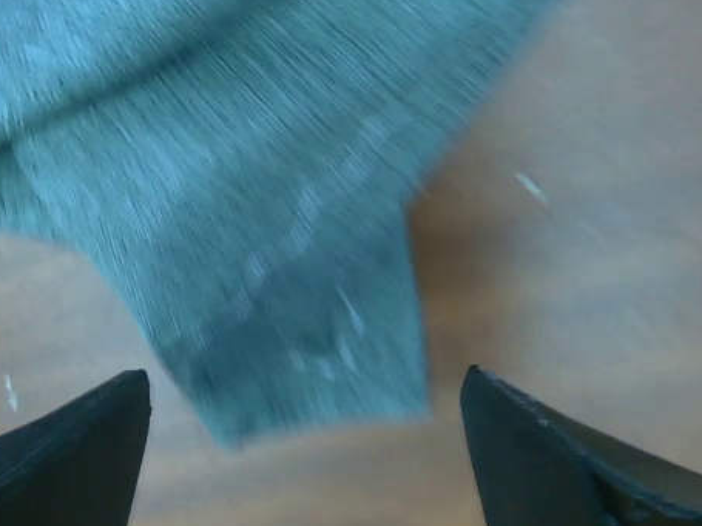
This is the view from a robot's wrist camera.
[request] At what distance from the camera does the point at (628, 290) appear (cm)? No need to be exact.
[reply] 17 cm
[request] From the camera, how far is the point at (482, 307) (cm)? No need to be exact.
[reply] 17 cm
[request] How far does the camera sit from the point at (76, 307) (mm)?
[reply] 185 mm
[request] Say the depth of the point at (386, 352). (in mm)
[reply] 178 mm
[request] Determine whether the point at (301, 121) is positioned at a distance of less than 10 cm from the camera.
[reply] no
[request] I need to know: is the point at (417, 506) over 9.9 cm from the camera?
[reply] yes
